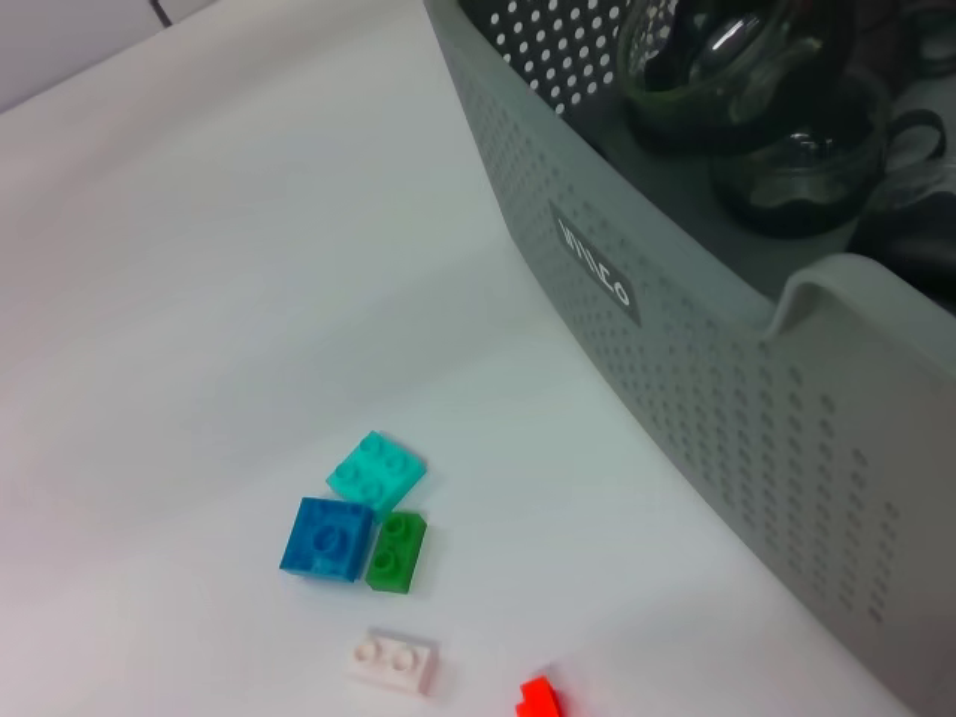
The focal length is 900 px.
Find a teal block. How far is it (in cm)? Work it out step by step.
Location: (377, 471)
Opposite edges: (353, 501), (404, 445)
Apparent span = sqrt((404 - 353)^2 + (501 - 445)^2) = 76 px
Physical span ≈ 3.2 cm
Depth = focal length * physical span / apparent span = 900 * 3.2 / 76 = 37.9 cm
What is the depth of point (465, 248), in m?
0.471
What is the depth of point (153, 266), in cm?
53.7
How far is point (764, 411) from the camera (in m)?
0.235
